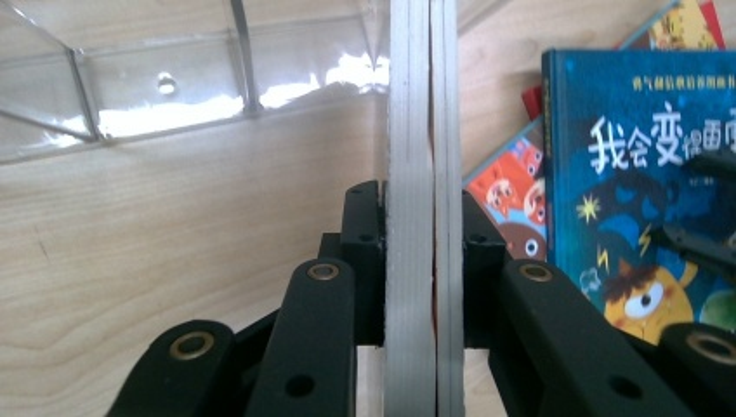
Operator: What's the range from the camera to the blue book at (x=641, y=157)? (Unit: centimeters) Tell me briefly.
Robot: 25.0 centimetres, roughly.
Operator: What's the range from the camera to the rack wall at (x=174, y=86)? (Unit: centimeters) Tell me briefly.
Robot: 20.3 centimetres, roughly.
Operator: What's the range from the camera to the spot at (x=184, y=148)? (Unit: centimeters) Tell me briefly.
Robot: 20.6 centimetres, roughly.
